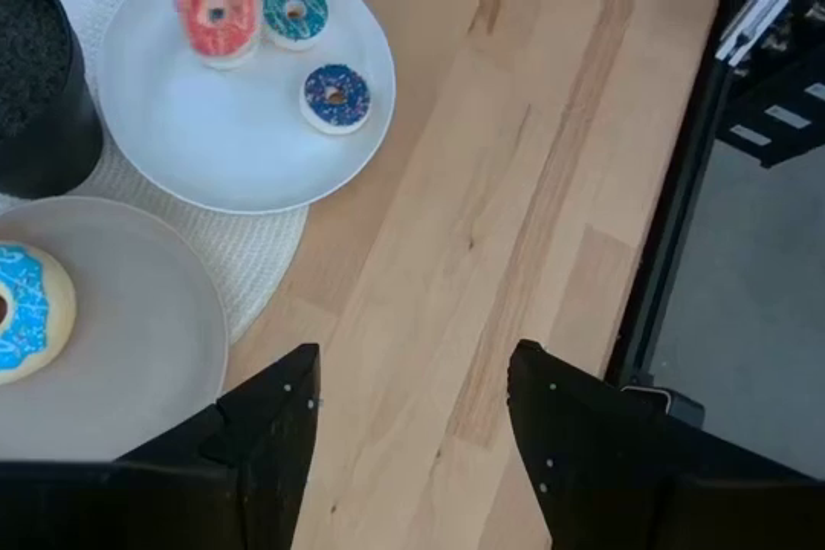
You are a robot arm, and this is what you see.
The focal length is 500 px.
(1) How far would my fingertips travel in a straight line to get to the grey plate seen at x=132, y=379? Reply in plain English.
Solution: 25.0 centimetres from the fingertips.
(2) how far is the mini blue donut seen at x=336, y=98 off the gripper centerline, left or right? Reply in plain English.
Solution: Roughly 2.2 centimetres to the left.
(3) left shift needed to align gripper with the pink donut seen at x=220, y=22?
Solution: yes
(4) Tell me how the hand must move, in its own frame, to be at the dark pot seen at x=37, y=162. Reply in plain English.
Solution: I'd say 18.5 centimetres to the left, 2.4 centimetres up and 17.9 centimetres forward.
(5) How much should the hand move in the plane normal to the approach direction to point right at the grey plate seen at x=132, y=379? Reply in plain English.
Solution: The sideways and vertical offset from the gripper's axis to the grey plate seen at x=132, y=379 is 14.8 centimetres to the left and 10.8 centimetres down.
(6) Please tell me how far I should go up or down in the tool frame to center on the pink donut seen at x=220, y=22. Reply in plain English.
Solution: Approximately 10.4 centimetres up.
